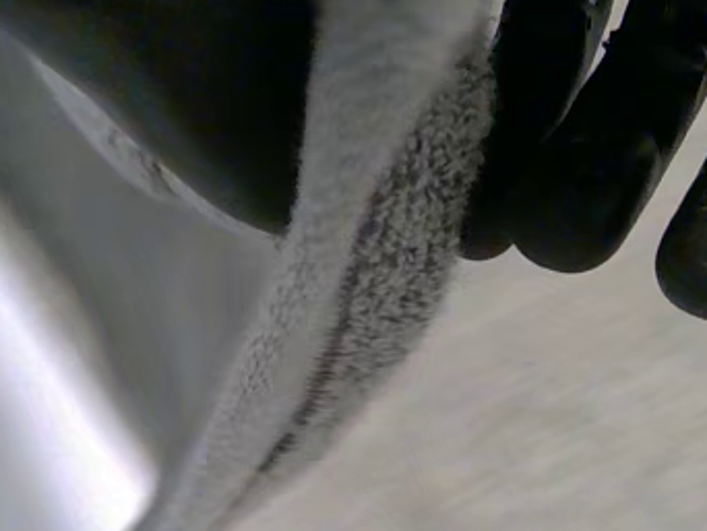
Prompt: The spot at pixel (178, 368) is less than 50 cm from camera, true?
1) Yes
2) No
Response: 2

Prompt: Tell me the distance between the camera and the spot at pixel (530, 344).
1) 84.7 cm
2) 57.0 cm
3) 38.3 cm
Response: 2

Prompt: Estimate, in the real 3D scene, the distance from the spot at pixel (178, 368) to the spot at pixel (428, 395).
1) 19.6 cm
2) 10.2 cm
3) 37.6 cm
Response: 1

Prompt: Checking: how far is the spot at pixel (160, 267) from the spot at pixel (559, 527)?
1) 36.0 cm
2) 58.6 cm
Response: 1

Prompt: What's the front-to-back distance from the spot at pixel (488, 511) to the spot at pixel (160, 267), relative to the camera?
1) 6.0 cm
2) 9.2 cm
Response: 2

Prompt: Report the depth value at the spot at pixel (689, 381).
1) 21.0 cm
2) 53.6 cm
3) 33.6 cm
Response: 2

